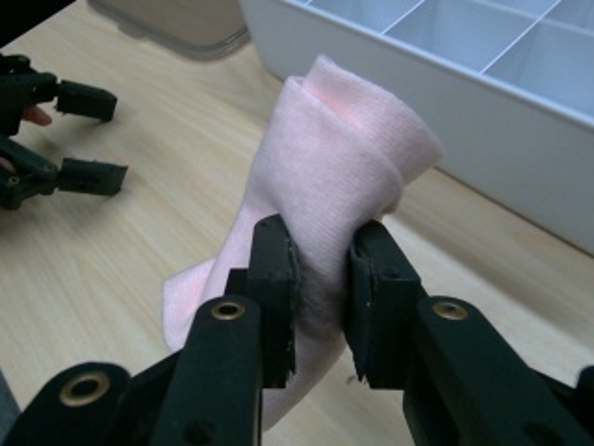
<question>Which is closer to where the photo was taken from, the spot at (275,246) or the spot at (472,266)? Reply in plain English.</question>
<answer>Weighing the spot at (275,246) against the spot at (472,266) for camera distance, the nearer is the spot at (275,246).</answer>
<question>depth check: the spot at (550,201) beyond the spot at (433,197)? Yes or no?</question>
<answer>no</answer>
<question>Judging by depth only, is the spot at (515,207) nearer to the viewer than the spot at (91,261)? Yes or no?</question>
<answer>yes</answer>
